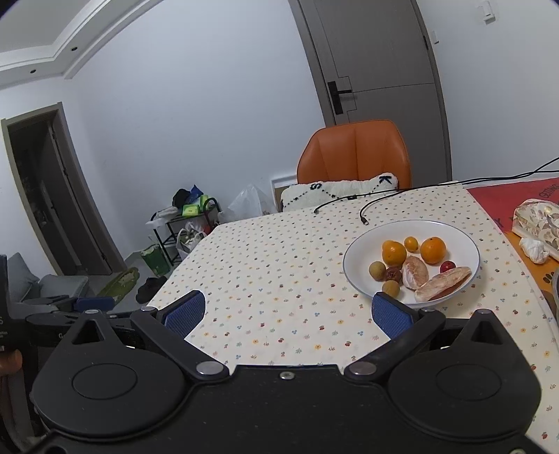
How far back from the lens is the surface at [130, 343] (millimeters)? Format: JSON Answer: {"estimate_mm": 75}
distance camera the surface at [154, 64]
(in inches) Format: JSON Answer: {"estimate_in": 63.8}
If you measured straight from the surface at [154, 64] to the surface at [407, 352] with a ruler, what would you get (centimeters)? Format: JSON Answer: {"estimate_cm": 238.3}
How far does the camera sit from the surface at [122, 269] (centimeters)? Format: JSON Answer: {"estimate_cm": 247.6}
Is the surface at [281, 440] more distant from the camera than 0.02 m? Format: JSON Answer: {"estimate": true}
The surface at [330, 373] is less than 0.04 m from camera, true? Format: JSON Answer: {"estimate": false}
